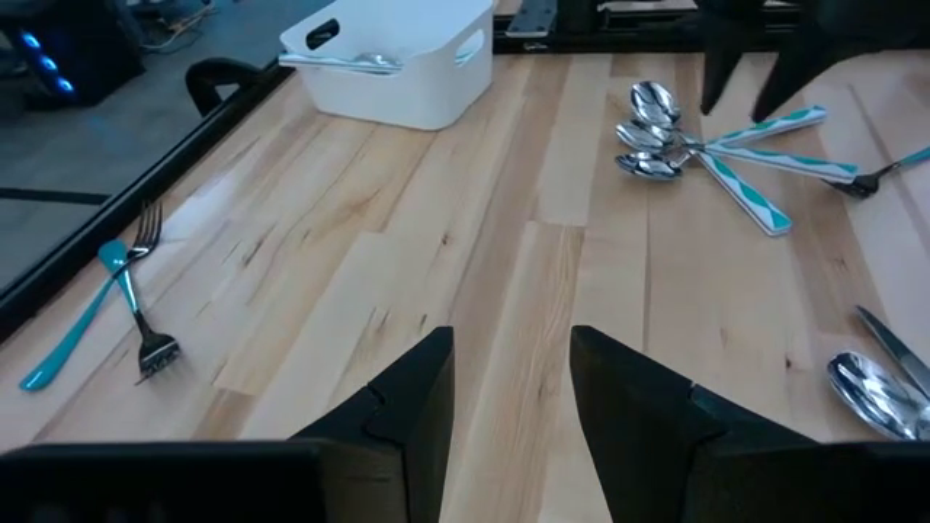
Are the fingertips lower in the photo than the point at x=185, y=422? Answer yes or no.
No
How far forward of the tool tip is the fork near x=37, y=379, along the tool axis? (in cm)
Approximately 17.4 centimeters
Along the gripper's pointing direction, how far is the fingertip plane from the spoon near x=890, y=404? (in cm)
Approximately 9.5 centimeters
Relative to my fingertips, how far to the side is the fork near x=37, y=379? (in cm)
Left 30.5 centimeters
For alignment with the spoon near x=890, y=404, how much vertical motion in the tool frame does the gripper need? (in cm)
Down 8.6 centimeters
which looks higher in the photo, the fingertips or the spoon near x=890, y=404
The fingertips
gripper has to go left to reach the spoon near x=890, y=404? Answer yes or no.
No
